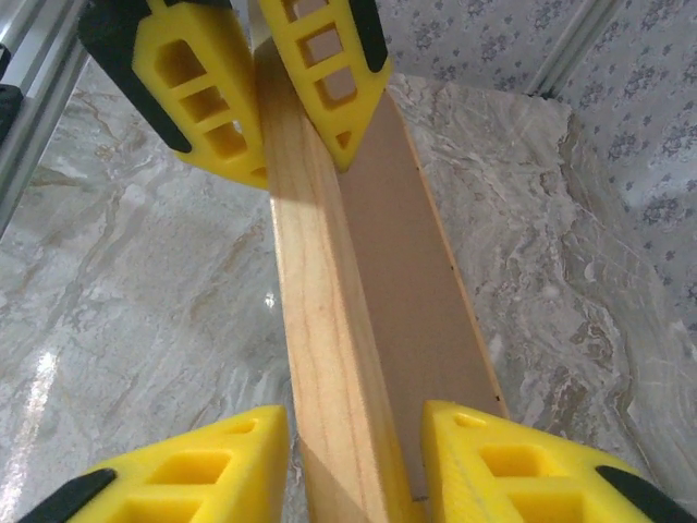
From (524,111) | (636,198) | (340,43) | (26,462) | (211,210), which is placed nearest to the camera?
(340,43)

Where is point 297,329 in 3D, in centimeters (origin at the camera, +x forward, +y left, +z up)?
(9.1, 1.1, -1.4)

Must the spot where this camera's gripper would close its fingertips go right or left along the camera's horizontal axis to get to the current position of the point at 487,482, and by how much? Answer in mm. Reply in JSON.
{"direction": "right", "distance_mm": 18}

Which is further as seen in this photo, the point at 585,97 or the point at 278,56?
the point at 585,97

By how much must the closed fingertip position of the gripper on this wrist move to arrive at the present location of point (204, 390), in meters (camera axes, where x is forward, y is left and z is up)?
(0.239, 0.115, -0.065)

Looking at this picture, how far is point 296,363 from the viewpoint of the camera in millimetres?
88

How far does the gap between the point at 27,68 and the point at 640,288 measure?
755 millimetres

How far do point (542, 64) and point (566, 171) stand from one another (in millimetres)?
240

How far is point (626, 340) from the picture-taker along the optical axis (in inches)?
17.88

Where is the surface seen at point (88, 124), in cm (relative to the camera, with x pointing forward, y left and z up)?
(45.0, 27.9, 14.7)

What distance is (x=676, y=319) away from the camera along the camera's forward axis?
487 millimetres

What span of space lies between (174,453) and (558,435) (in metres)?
0.395

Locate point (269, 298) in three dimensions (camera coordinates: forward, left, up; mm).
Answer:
(388, 73, -33)

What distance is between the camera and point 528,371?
1.335 feet

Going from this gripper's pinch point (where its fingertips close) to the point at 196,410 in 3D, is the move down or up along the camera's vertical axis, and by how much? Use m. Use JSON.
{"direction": "down", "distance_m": 0.078}

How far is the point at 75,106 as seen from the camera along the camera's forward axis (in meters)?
0.460

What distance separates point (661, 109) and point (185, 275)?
0.612 meters

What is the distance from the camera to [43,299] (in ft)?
1.122

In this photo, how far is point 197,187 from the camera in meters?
0.437

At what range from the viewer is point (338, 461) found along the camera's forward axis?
0.079 meters

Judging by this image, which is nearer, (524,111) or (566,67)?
(524,111)

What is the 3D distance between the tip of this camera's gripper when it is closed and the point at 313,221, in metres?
0.046

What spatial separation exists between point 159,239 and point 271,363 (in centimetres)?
16.0

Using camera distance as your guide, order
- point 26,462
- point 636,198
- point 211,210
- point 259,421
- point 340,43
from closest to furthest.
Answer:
point 259,421
point 340,43
point 26,462
point 211,210
point 636,198

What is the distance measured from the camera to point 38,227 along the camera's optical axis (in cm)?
37.4

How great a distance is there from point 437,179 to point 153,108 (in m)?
0.451

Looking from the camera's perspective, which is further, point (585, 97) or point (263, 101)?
point (585, 97)
